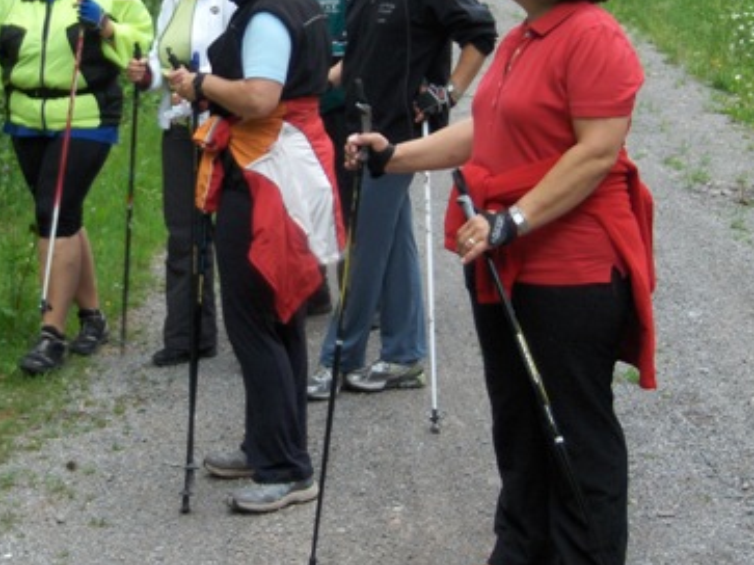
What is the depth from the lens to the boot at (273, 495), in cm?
464.0
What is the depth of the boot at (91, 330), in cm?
623.0
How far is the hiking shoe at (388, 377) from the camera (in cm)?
546.7
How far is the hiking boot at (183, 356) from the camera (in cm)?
577.2
